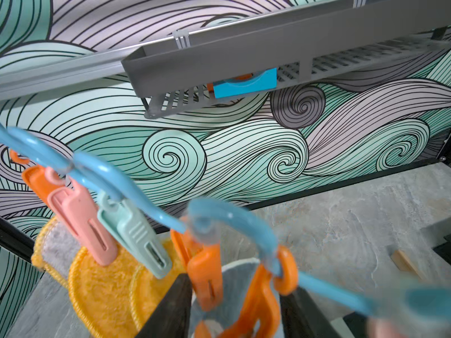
the pink clip seen at (95, 236) from fingertips, gripper axes: 82 mm to the left, then 6 mm up, then 21 mm forward
